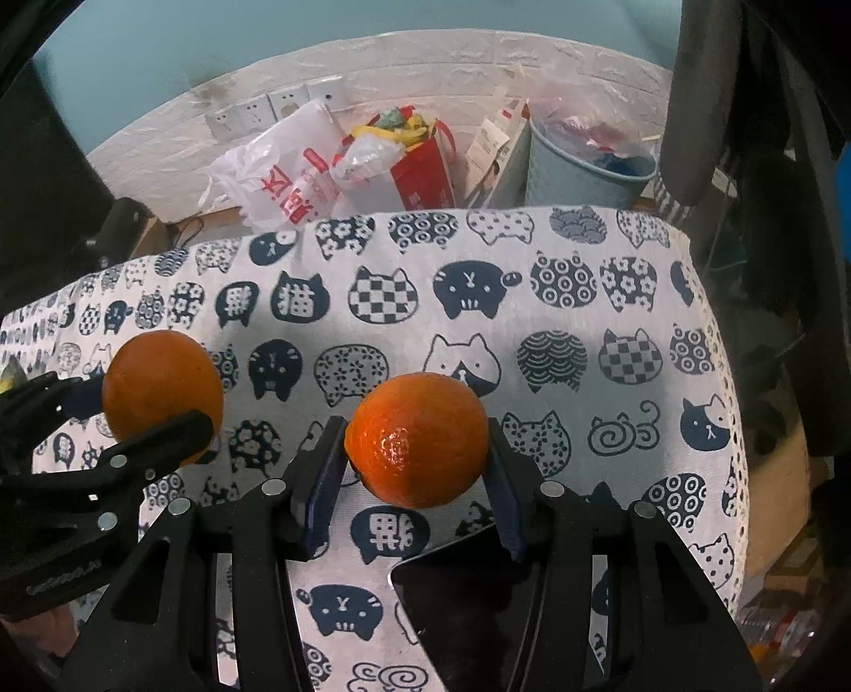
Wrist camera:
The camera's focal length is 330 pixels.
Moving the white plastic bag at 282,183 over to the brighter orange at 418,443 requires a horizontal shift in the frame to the right.
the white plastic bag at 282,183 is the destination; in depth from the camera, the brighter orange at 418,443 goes farther
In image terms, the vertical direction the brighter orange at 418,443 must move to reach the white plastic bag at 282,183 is up.
